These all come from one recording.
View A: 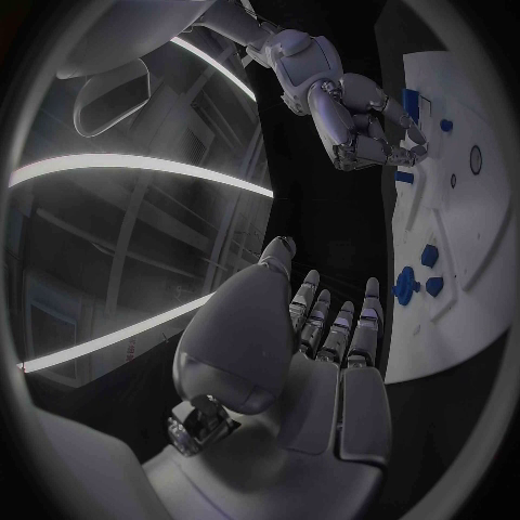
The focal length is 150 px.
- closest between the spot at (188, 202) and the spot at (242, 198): the spot at (188, 202)
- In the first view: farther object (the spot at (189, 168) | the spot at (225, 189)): the spot at (225, 189)
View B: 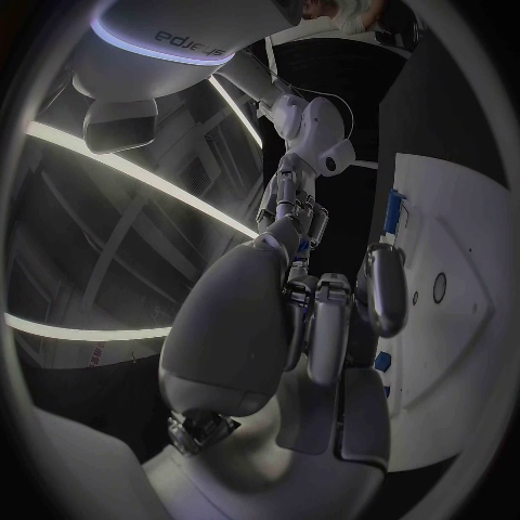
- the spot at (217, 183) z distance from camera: 2.97 meters
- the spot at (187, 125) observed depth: 2.06 meters
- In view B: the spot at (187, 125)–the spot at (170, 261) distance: 2.04 meters
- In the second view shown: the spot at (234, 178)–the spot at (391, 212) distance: 3.57 meters
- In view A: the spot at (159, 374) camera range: 0.60 meters
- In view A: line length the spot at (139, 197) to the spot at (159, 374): 2.05 meters
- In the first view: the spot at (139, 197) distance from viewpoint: 1.66 meters
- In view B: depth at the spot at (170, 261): 2.46 meters
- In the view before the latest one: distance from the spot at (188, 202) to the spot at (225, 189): 0.97 meters
